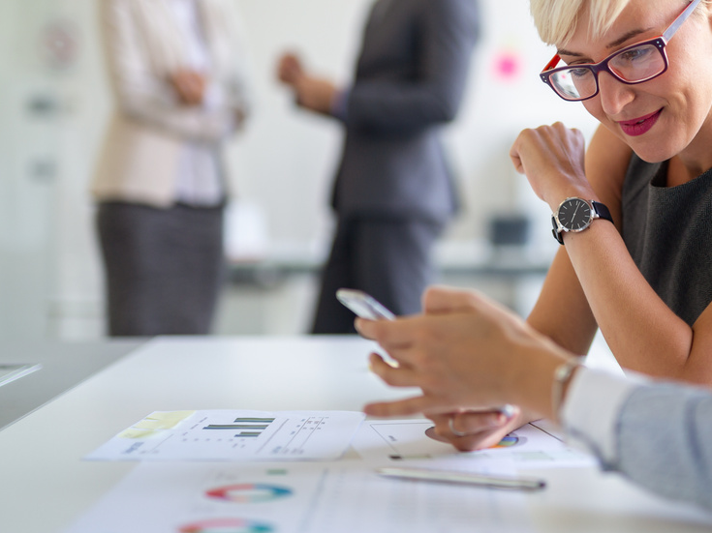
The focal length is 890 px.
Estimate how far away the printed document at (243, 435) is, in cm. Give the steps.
Endpoints: (115, 435), (353, 435)
Physical span ~ 24.4 cm
Apparent span = 353 - 115 = 238 px
Depth = focal length * physical span / apparent span = 890 * 24.4 / 238 = 91.2 cm
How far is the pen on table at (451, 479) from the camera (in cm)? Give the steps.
Endpoints: (376, 470), (546, 486)
Physical span ~ 14.6 cm
Apparent span = sqrt((546 - 376)**2 + (486 - 470)**2) = 171 px
Depth = focal length * physical span / apparent span = 890 * 14.6 / 171 = 76.0 cm
